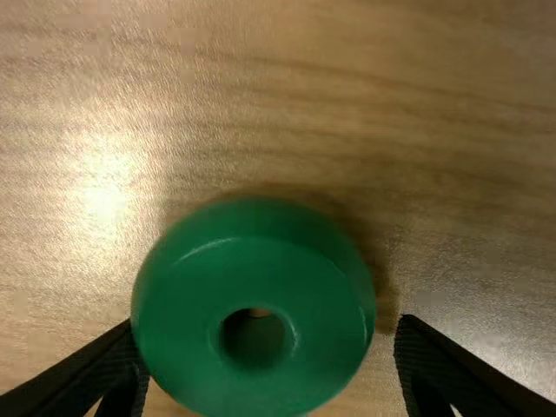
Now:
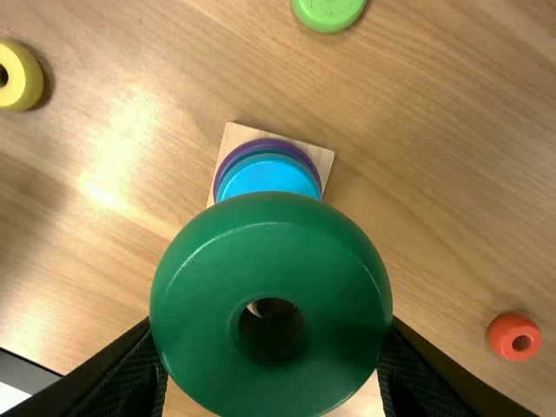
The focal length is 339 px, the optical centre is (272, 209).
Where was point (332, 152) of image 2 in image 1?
out of view
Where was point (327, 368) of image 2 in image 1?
moved
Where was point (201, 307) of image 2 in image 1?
moved
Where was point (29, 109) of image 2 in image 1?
out of view
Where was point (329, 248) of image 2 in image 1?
moved
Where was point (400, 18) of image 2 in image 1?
[89, 82]
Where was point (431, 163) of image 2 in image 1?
[366, 385]
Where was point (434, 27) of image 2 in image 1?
[207, 64]
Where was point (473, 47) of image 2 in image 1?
[363, 73]
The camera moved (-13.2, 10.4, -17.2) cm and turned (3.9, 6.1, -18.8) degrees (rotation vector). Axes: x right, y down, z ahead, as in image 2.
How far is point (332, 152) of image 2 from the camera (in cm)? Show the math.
In image 1: out of view, so can't triangulate
Estimated depth ≈ 25.0 cm
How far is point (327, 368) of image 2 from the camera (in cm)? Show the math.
In image 1: it moved, so can't triangulate
Estimated depth ≈ 8.0 cm
